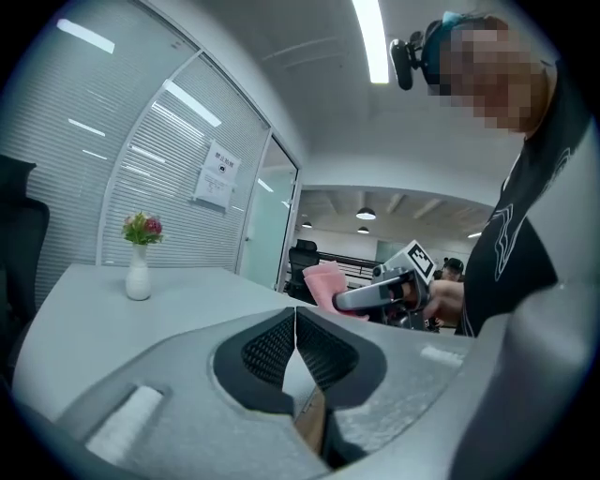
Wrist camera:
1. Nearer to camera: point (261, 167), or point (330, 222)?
point (261, 167)
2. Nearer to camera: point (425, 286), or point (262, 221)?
point (425, 286)
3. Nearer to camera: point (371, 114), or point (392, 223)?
point (371, 114)
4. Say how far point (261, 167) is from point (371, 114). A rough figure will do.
8 ft
